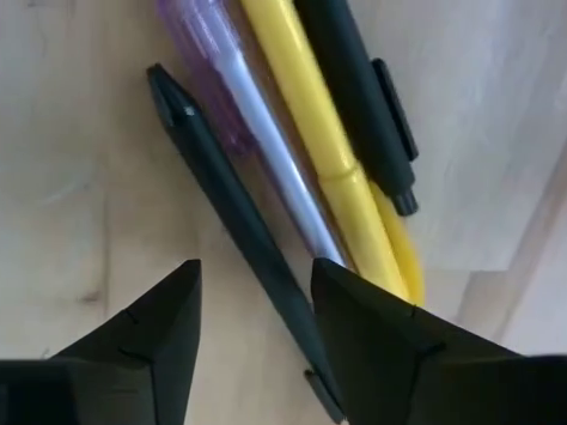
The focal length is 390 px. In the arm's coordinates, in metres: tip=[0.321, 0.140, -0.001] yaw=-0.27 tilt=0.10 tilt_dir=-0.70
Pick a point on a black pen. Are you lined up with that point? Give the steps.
Black pen: pixel (243, 244)
Where the gripper would land: (264, 276)
Error right in the picture: about -0.007 m
Error up in the picture: about 0.010 m
Picture right, in the arm's axes = (cos(yaw), sin(yaw)) = (cos(-0.27), sin(-0.27)) = (0.964, -0.267)
Picture up, in the arm's axes = (-sin(yaw), cos(yaw)) = (0.267, 0.964)
Move = error right * picture right + error up * picture up = -0.007 * (0.964, -0.267) + 0.010 * (0.267, 0.964) = (-0.004, 0.012) m
Target = tip + move = (0.321, 0.140) + (-0.004, 0.012) = (0.317, 0.152) m
Length of the move = sqrt((-0.004)^2 + 0.012^2) = 0.013 m
Lined up (within 0.02 m)? 0.013 < 0.02, so yes
